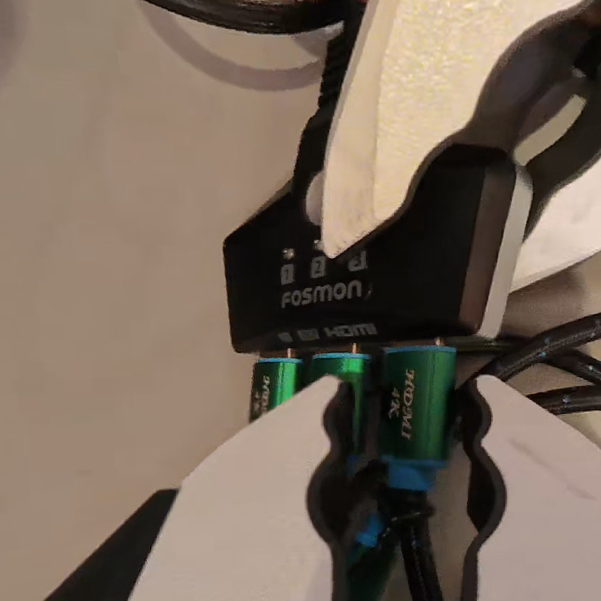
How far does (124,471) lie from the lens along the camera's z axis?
0.206 meters

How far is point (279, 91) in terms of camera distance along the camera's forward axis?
22.2cm

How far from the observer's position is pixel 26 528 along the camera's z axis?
21.3 centimetres

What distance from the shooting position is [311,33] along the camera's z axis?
22.3 centimetres

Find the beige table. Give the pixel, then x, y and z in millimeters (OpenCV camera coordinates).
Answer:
[50,252], at (-83, -12, 239)

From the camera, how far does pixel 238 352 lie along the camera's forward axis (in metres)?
0.184

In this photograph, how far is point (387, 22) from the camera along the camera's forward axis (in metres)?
0.114

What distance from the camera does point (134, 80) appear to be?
24.5cm

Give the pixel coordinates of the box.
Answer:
[318,299]
